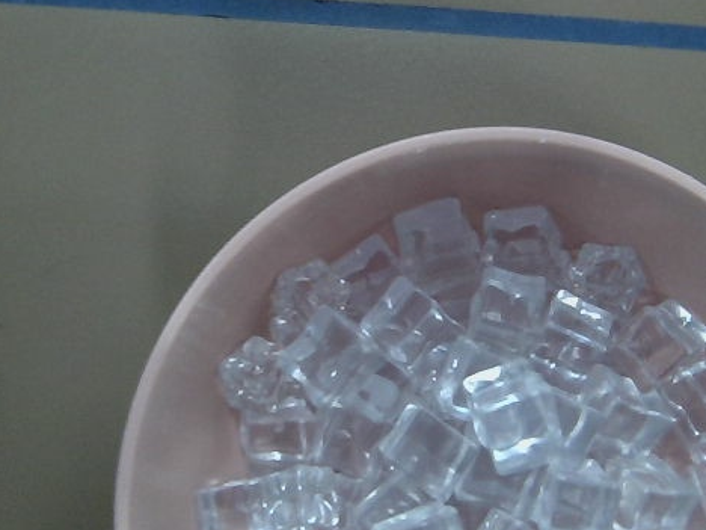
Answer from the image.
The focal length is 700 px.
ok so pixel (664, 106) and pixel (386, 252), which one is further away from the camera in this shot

The more distant is pixel (664, 106).

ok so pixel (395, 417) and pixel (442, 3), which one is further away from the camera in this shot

The more distant is pixel (442, 3).

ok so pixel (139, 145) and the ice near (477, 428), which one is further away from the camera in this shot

The more distant is pixel (139, 145).

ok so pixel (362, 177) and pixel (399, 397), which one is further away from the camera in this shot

The more distant is pixel (399, 397).

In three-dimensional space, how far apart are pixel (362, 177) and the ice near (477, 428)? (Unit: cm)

My estimate is 8.4 cm.

